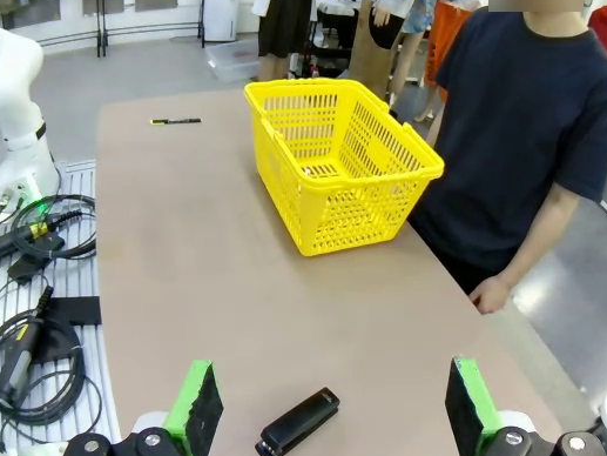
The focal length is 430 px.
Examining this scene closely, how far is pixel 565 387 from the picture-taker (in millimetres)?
1606

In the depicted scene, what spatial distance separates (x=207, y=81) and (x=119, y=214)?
2.727 metres

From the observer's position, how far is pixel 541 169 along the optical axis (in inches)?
29.16

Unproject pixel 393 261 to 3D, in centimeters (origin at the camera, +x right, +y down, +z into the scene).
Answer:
(16.3, 6.0, 75.9)

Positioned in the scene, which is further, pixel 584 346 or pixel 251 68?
pixel 251 68

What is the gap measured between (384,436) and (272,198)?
47.4 cm

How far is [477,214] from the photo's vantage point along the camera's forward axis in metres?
0.877

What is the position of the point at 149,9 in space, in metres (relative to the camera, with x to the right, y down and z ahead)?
(-1.510, -2.103, 3.593)

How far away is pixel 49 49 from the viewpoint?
338.1cm

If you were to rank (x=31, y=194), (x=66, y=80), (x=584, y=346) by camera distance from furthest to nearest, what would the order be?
(x=66, y=80), (x=584, y=346), (x=31, y=194)

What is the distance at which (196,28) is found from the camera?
392.0 centimetres

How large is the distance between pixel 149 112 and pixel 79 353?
660mm

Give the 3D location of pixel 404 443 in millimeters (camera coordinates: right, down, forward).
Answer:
(131, 285, 504)

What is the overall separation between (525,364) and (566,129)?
1394 mm

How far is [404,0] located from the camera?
1.884 meters

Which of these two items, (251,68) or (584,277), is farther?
(251,68)

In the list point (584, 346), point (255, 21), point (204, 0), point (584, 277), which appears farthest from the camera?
point (255, 21)

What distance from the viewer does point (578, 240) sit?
8.065 ft

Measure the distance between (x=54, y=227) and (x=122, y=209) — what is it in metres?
0.267

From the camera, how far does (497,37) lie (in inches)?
28.20

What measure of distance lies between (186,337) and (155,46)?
3.906m

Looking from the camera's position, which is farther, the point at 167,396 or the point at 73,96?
the point at 73,96

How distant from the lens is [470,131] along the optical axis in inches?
32.78
